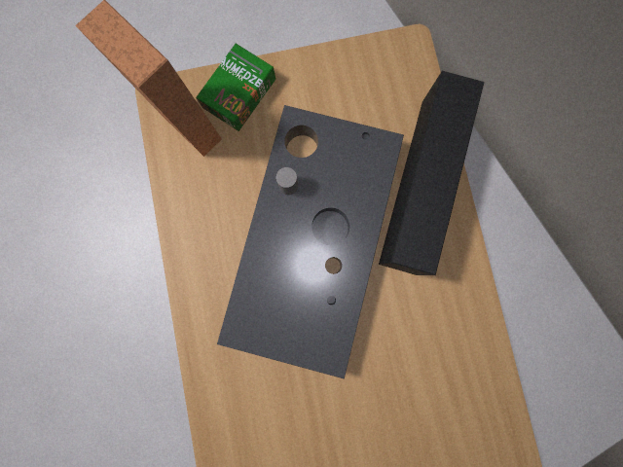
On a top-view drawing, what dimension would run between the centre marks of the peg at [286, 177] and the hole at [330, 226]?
45 millimetres.
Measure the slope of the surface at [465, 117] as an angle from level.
0 deg.
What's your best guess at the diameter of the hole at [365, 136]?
6 millimetres.
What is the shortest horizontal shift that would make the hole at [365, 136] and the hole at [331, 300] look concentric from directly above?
129 millimetres.
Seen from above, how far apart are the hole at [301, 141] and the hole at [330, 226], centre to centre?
70 millimetres.
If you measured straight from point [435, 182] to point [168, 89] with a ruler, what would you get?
179 millimetres.
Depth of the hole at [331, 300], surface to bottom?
13 millimetres.
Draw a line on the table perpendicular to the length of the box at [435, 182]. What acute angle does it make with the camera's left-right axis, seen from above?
19 deg.
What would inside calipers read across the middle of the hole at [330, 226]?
29 millimetres.
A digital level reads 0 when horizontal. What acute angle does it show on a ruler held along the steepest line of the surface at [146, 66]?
0 deg.
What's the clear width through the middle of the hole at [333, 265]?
13 millimetres.
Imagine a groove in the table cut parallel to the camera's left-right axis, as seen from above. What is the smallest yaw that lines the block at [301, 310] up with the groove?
75 deg.
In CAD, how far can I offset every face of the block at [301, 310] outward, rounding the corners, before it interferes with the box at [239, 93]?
25 millimetres.
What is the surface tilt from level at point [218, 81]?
0 deg.
